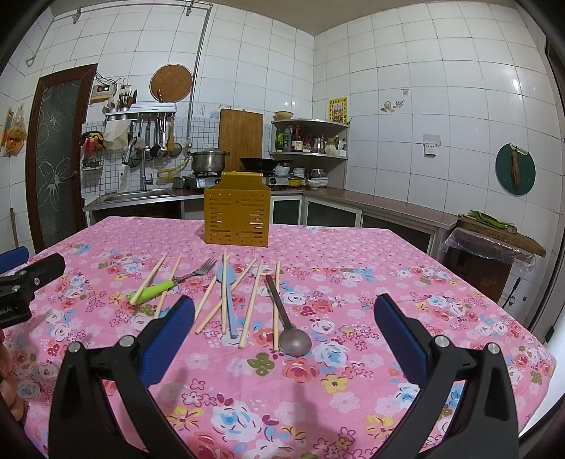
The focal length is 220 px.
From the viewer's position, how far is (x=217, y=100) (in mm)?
1593

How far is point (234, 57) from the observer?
1.515 meters

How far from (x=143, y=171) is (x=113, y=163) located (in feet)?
1.044

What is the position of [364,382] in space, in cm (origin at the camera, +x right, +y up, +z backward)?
(7.9, -14.6, -16.4)

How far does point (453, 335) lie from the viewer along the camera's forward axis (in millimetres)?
207

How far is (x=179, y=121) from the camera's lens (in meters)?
1.453

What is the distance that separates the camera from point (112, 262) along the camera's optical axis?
0.333 meters

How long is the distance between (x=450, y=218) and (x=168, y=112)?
209.2cm

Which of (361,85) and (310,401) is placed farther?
(361,85)

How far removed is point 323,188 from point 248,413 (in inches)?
74.73

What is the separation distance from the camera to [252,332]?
0.235 m

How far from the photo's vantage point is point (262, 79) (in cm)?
176.1

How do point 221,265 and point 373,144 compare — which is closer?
point 221,265

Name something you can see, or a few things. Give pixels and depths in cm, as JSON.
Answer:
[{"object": "blue spoon", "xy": [227, 293], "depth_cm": 29.5}, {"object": "yellow slotted utensil holder", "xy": [236, 217], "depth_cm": 48.3}, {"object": "dark metal spoon", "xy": [288, 323], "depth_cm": 24.7}, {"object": "pink flowered cloth", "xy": [353, 282], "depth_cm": 35.9}, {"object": "green handle", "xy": [161, 287], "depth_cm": 27.8}]

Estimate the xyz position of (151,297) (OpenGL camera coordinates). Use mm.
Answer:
(-189, -94, -260)

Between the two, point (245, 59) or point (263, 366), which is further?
point (245, 59)

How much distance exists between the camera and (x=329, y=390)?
15.8cm

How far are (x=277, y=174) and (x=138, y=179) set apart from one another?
122.0 centimetres
